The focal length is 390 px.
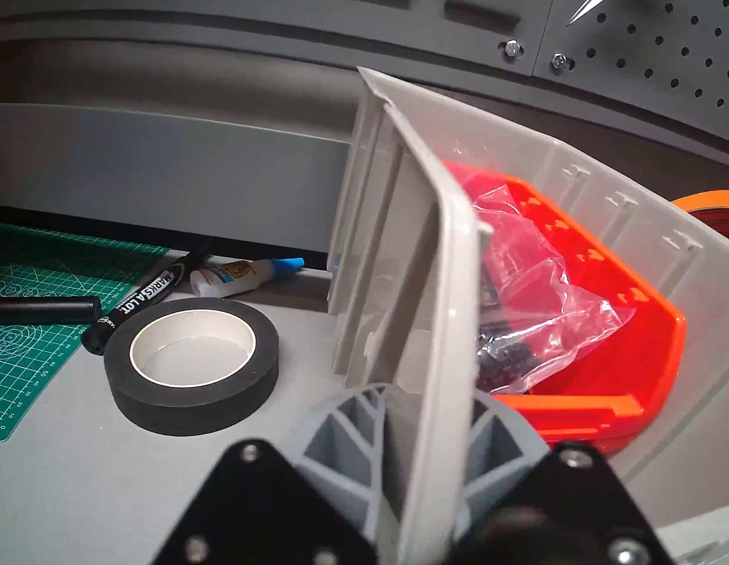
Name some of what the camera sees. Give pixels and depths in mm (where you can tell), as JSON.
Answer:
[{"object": "orange-red plastic bin", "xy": [627, 336], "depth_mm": 149}, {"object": "grey tabletop", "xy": [73, 487], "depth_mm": 188}, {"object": "crumpled clear plastic bag", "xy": [532, 298]}, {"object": "black tape roll", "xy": [190, 364], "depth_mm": 263}]

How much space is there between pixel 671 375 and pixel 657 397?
0.42 inches

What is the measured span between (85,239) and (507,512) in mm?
479

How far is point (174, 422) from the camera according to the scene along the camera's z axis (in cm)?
22.5

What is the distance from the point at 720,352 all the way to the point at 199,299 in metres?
0.321

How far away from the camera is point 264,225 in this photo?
0.931 feet

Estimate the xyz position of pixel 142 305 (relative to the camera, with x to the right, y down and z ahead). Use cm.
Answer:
(-17.6, 1.8, 31.0)

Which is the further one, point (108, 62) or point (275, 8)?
point (108, 62)

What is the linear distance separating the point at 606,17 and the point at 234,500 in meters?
0.332

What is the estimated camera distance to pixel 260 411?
0.256m

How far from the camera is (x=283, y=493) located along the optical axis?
0.218 ft

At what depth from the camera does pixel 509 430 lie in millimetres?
80

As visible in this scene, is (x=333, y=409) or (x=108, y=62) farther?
(x=108, y=62)

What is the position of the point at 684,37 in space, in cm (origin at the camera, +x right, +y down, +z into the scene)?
(23.5, -18.3, 22.4)

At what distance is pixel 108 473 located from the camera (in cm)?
20.1

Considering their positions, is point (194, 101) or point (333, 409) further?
point (194, 101)

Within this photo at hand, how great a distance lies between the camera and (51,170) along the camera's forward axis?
26.5 cm

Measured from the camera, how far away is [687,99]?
0.808 feet
